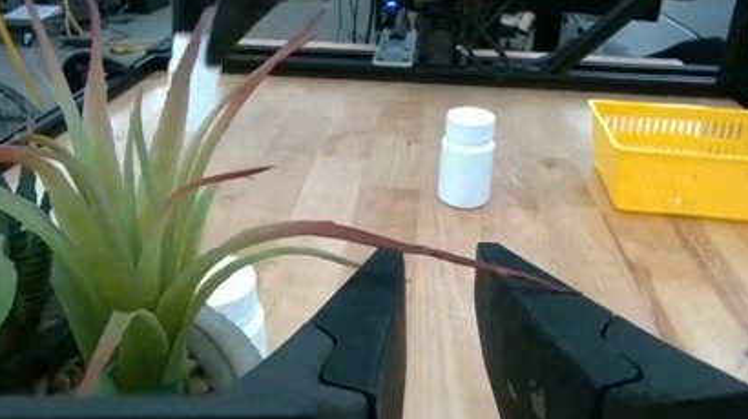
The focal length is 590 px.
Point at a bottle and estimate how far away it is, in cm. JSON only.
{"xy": [467, 144], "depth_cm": 43.9}
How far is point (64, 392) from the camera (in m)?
0.145
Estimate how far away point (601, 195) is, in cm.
47.7
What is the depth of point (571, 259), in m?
0.390
